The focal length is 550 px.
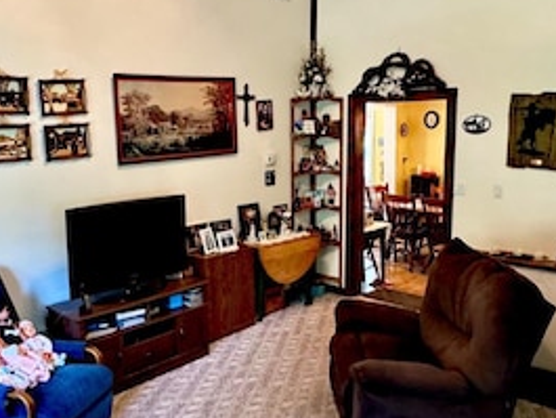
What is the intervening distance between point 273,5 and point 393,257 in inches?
147

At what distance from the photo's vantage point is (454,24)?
470 cm

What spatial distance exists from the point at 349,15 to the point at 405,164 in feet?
14.5

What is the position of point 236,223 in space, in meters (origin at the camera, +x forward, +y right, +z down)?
(5.14, -0.42, 0.14)

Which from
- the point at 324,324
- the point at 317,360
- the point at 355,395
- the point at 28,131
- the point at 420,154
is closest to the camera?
the point at 355,395

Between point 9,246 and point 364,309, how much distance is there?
93.8 inches

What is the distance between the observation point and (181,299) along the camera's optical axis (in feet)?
13.6

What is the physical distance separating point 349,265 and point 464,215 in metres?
1.36

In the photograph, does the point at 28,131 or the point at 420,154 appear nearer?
the point at 28,131

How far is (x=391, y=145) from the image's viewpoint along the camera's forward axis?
363 inches

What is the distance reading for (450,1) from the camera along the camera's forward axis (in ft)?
15.4

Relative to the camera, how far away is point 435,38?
4839 mm

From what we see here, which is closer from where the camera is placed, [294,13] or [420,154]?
[294,13]

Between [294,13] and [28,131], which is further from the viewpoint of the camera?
[294,13]

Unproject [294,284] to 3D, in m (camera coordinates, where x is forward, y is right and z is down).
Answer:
(5.55, 0.14, 0.76)

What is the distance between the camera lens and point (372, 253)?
6.61 metres

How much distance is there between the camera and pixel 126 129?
4103 mm

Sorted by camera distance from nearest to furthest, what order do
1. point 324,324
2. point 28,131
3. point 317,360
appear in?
1. point 28,131
2. point 317,360
3. point 324,324

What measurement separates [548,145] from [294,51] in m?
2.51

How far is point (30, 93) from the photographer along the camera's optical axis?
349 cm

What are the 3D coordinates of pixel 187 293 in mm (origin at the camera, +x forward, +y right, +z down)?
(4186, -716, 647)

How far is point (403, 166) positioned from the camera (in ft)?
30.9

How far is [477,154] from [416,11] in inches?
53.8
